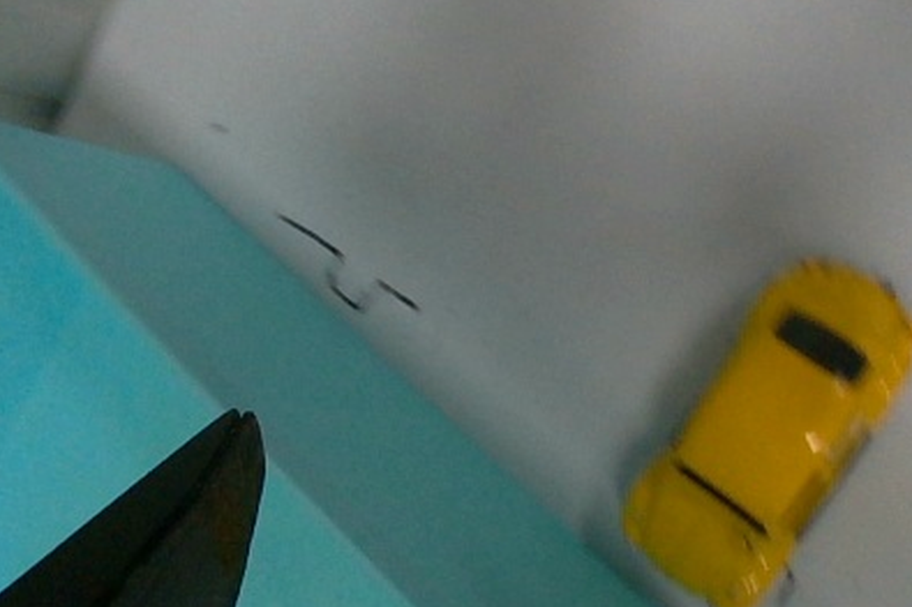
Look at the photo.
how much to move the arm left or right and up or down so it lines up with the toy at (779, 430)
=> right by 55 mm; down by 97 mm
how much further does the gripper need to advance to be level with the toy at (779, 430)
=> 103 mm
